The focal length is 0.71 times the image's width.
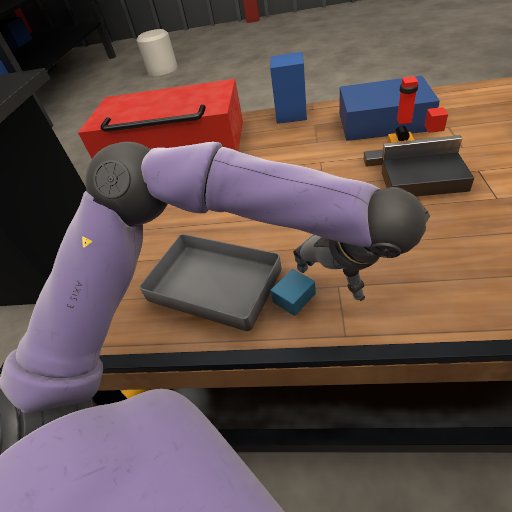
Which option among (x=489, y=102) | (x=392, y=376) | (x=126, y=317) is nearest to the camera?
(x=392, y=376)

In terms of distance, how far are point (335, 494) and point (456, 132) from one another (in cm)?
111.4

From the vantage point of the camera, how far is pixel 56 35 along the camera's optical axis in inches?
176.61

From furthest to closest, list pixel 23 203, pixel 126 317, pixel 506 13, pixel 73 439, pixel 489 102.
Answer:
pixel 506 13 > pixel 23 203 > pixel 489 102 > pixel 126 317 > pixel 73 439

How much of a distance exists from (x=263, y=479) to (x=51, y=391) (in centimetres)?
104.1

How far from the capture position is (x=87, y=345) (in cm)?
41.6

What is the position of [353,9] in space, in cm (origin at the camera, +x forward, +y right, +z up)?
(485.2, 128.6, 325.1)

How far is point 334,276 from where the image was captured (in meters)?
0.660

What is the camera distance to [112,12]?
5.348 metres

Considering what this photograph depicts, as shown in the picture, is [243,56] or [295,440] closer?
[295,440]

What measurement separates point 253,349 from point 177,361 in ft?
0.390

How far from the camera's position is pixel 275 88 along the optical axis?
1024 mm

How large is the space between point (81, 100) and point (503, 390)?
14.653ft

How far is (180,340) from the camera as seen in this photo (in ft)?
2.017

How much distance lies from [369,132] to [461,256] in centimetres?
44.7

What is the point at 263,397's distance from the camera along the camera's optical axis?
3.441 feet

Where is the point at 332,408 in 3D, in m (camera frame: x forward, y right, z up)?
(0.999, 0.208, -0.414)

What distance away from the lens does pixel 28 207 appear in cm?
171.3

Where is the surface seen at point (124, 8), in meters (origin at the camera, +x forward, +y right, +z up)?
(5.245, -1.875, 3.529)

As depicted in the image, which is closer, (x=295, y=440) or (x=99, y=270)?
(x=99, y=270)

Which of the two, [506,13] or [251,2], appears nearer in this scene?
[506,13]

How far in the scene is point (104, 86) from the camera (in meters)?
4.215

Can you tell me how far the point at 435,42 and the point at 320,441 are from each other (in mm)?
4064
